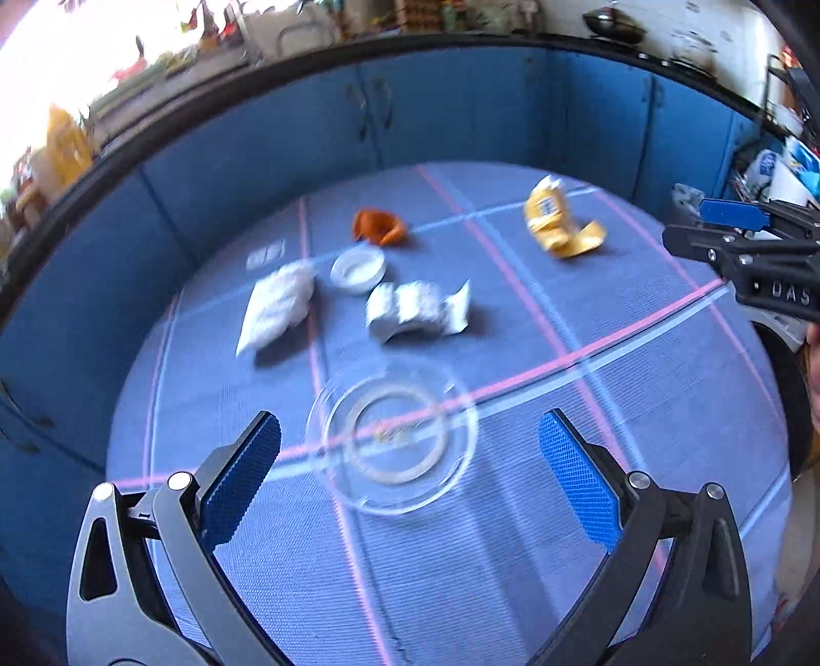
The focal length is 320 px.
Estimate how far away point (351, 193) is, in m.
0.333
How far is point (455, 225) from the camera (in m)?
0.266
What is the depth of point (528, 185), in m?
0.296
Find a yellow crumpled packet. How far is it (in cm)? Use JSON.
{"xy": [556, 220], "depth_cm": 22.5}
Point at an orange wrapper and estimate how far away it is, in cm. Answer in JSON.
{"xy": [378, 227], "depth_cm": 26.0}
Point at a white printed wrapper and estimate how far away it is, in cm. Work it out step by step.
Position in the image: (415, 310)
Edges: (365, 314), (469, 307)
Size in pixels = sqrt((469 - 365)**2 + (314 - 307)**2) = 104 px
Actual size ~ 6.3 cm
Depth = focal length * actual size / size in pixels = 320 * 6.3 / 104 = 19.4 cm
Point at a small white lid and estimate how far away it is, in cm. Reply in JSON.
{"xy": [357, 269], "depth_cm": 24.1}
